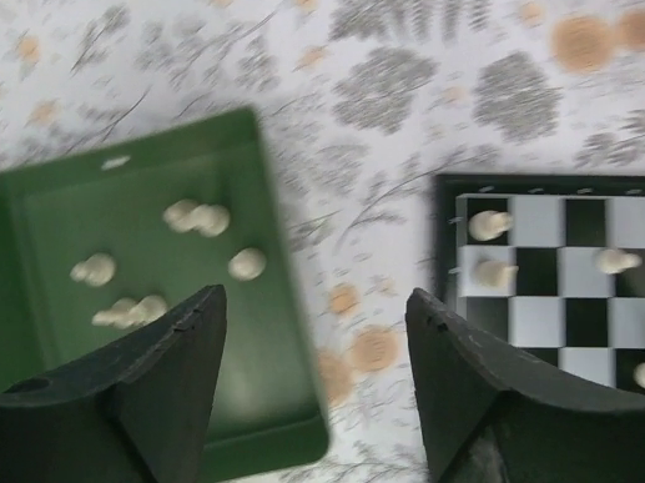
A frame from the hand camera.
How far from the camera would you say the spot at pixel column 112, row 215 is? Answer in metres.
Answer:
Roughly 0.326 metres
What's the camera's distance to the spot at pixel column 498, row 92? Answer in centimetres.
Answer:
Roughly 32.9 centimetres
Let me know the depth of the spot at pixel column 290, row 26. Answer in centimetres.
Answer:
Roughly 33.1 centimetres
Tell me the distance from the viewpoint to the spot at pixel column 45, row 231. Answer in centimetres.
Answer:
Roughly 32.6 centimetres
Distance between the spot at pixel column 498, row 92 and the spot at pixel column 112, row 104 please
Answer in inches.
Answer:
Roughly 10.4 inches
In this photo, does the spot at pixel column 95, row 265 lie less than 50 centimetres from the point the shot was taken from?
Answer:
Yes
